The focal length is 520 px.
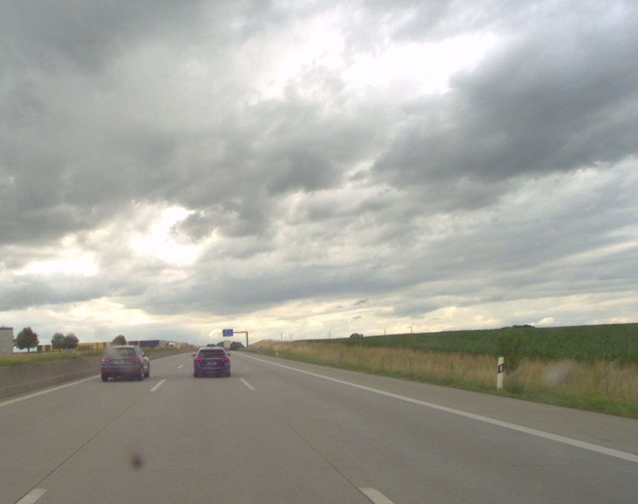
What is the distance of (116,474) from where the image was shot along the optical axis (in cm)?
550

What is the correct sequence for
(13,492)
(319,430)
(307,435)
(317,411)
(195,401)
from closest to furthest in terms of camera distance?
1. (13,492)
2. (307,435)
3. (319,430)
4. (317,411)
5. (195,401)

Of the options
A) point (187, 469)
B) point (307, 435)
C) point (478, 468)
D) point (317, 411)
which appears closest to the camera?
point (187, 469)

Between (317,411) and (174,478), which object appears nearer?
(174,478)

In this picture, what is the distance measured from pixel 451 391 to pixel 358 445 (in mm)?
9729

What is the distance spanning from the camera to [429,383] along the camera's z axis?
19.9 meters

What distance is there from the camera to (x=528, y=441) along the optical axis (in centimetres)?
846

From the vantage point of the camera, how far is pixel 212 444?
24.5 feet

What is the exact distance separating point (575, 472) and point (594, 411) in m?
6.30

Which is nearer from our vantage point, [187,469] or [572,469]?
[187,469]

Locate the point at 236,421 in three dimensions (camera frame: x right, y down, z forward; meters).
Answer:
(-1.60, 3.23, 9.78)

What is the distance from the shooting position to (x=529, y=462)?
6951 mm

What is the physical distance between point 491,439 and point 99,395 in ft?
36.6

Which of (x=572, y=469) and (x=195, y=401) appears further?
(x=195, y=401)

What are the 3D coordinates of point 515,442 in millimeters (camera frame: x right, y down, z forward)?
(2810, 2833, 8302)

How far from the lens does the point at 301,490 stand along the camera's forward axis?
5.17m

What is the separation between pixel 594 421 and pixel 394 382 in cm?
977

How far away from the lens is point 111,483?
5.11 meters

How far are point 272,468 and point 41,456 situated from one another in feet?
10.5

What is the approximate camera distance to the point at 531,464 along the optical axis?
6823 millimetres

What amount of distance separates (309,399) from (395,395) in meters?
2.79

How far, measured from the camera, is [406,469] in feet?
20.6

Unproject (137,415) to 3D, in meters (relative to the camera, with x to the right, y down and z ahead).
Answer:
(-3.85, 3.41, 10.30)
